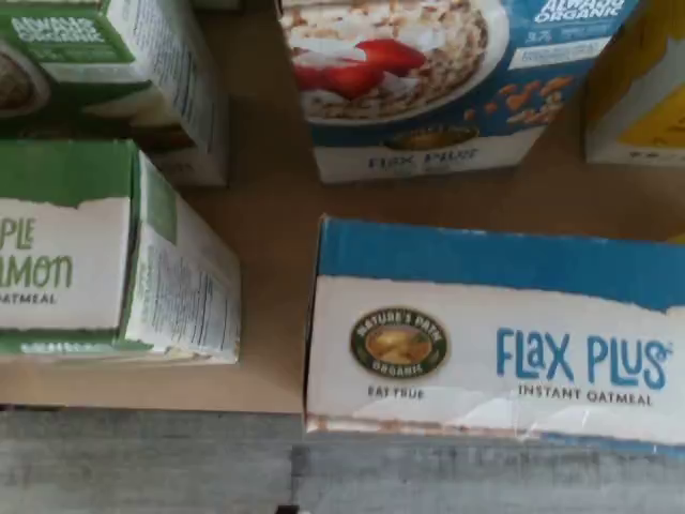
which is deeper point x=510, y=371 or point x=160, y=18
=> I think point x=160, y=18.
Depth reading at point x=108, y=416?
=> 47.0 centimetres, roughly.
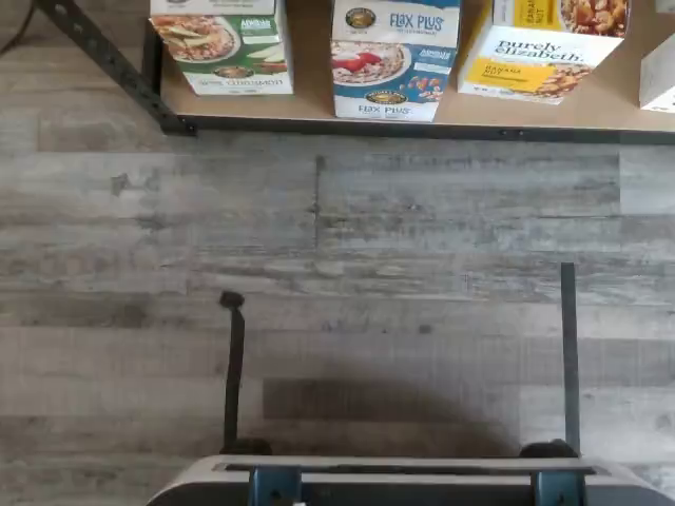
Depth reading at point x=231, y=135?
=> 90.4 centimetres, roughly.
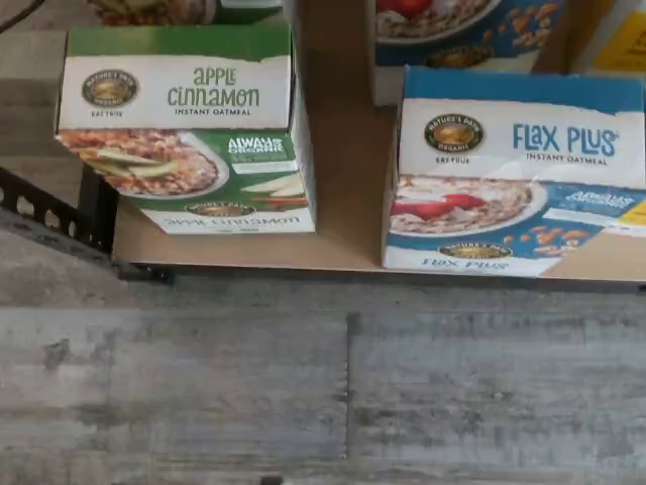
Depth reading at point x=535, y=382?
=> 55.5 centimetres, roughly.
